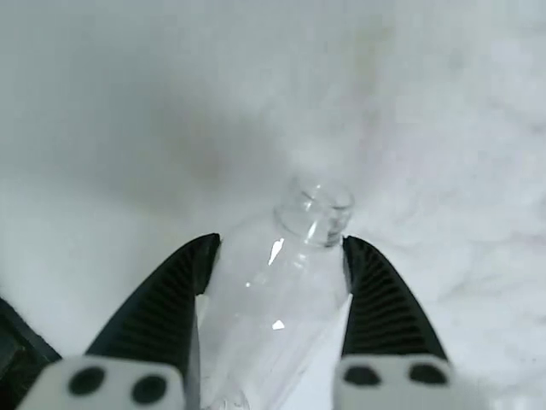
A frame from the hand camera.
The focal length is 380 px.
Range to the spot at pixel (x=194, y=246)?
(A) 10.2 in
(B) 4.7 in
B

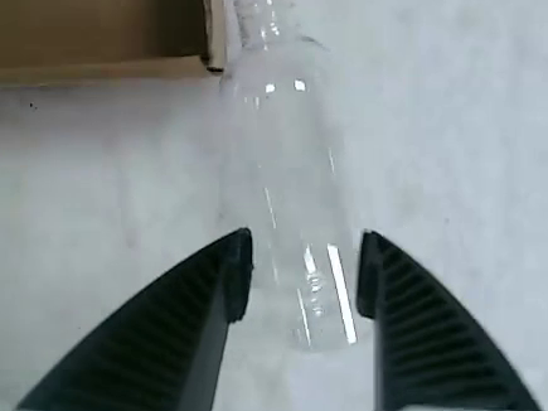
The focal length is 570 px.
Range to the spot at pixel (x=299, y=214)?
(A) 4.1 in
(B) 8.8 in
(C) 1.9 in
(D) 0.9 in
B

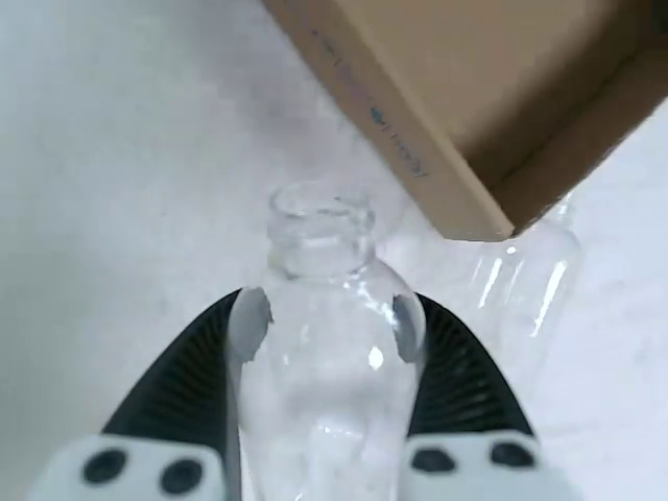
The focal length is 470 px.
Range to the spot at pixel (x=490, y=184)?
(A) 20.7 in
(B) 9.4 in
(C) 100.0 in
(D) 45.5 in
B

